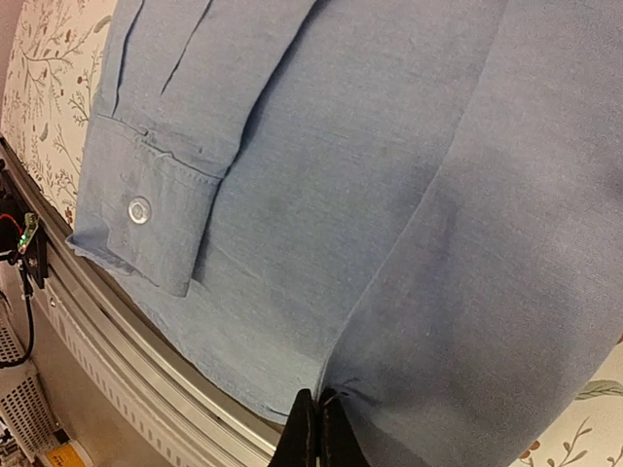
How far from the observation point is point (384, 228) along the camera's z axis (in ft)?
0.334

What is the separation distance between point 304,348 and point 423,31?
0.392 ft

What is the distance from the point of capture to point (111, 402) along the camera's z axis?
24.4cm

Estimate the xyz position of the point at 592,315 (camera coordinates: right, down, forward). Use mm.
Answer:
(81, 24, 71)

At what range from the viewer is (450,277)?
0.302 feet

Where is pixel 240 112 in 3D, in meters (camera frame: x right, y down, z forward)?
(-0.026, -0.042, 0.111)

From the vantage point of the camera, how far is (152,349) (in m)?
0.186

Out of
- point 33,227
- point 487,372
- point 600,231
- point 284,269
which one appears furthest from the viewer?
point 33,227

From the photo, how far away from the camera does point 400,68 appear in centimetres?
8.8

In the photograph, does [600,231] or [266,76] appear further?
[266,76]

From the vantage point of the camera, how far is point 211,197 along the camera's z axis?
125 mm

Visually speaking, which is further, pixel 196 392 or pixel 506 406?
pixel 196 392

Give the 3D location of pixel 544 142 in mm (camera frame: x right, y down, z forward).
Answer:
(62, -24, 71)

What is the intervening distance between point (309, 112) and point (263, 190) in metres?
0.032

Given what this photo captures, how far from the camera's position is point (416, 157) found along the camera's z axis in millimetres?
92

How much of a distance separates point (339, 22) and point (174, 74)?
0.075 m

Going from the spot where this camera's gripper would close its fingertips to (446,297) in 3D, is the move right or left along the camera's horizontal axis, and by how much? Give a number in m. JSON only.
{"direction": "right", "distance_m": 0.039}

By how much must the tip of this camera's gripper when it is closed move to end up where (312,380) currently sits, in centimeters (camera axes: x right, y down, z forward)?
(-0.1, 0.9, 3.5)

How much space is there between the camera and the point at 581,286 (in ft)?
0.235

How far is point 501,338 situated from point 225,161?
11.2 centimetres

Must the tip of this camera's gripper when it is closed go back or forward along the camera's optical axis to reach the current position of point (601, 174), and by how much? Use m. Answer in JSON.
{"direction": "back", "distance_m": 0.029}

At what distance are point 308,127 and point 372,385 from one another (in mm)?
92

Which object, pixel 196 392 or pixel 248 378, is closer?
pixel 248 378

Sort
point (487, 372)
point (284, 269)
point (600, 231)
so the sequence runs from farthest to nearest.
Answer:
1. point (284, 269)
2. point (487, 372)
3. point (600, 231)

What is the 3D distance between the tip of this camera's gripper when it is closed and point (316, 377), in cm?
3.4

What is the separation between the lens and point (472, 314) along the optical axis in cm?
8.9

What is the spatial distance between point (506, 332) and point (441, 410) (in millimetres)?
38
